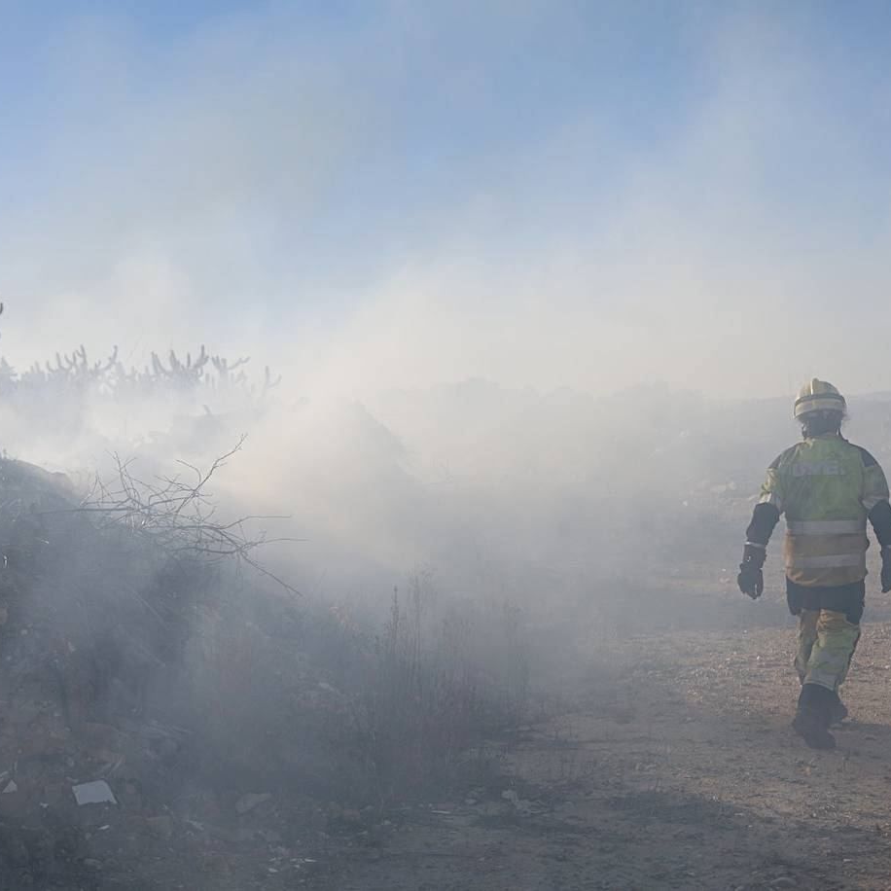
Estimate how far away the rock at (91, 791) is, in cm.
406.2
